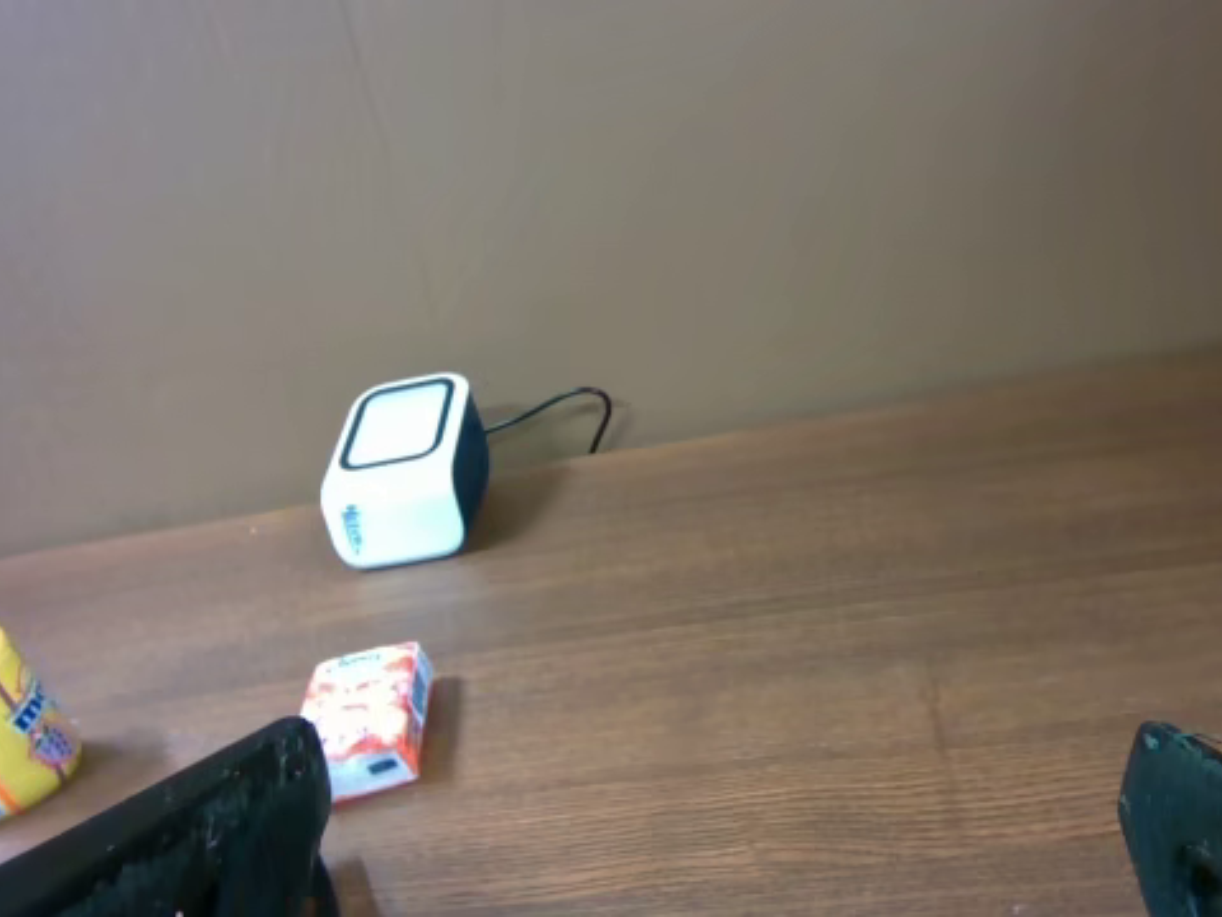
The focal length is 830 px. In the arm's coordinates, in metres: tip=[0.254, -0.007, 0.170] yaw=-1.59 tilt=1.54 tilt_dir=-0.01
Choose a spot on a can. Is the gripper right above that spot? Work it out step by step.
Can: at (1, 747)
Going straight down, the gripper lands: below the image
Gap right in the image ≈ -0.367 m
Gap up in the image ≈ 0.207 m
Image right, in the arm's axes = (cos(yaw), sin(yaw)) = (cos(-1.59), sin(-1.59)) = (-0.019, -1.000)
Image up, in the arm's axes = (-sin(yaw), cos(yaw)) = (1.000, -0.019)
Move = gap right * image right + gap up * image up = -0.367 * (-0.019, -1.000) + 0.207 * (1.000, -0.019) = (0.214, 0.363) m
Target = tip + move = (0.254, -0.007) + (0.214, 0.363) = (0.468, 0.356) m
Length of the move = sqrt(0.214^2 + 0.363^2) = 0.421 m
Lined up (within 0.02 m)? 0.421 >= 0.02, so no
